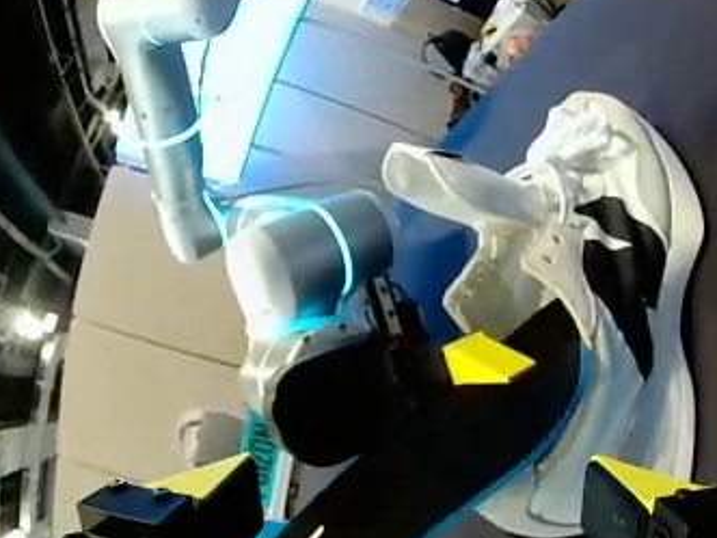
(1) Find out if point column 307, row 292 is farther than 220 mm from the camera
[A] Yes
[B] No
Solution: A
(2) How much farther than point column 640, row 368 is point column 476, row 532 from the camera?
[A] 299 mm
[B] 428 mm
[C] 209 mm
[D] 146 mm
Solution: D
(3) In three-dimensional space, how far apart are point column 476, row 532 and point column 674, row 377?
[A] 138 mm
[B] 225 mm
Solution: B
(4) Is point column 72, row 463 in excess of 4000 mm from the lens?
[A] No
[B] Yes
Solution: A
(5) camera to point column 247, row 126 distance pls
[A] 1123 mm
[B] 362 mm
[C] 1977 mm
[D] 638 mm
Solution: C
(6) Can you tell me whether point column 80, row 366 or point column 674, row 377 is closer to the camera?
[A] point column 80, row 366
[B] point column 674, row 377
Solution: B
(7) What is the true 3D distance from point column 80, row 366 to point column 247, row 126?
[A] 1473 mm
[B] 567 mm
[C] 914 mm
[D] 2374 mm
Solution: A
